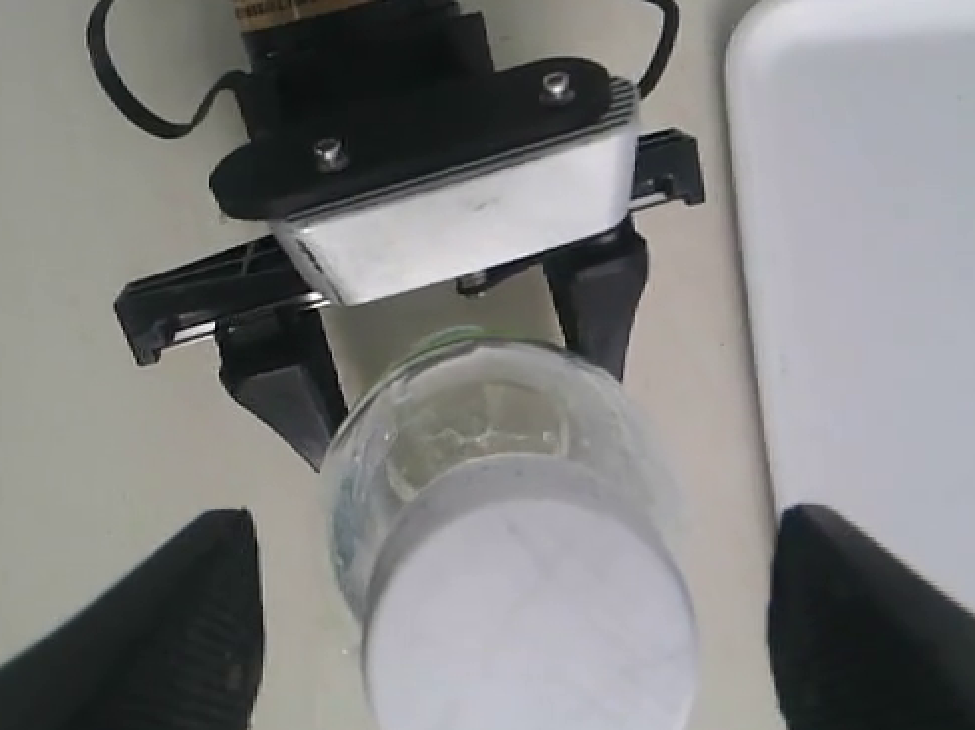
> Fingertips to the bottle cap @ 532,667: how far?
~1.2 centimeters
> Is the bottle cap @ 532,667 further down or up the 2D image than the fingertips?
down
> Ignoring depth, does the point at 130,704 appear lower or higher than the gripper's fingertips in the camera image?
lower
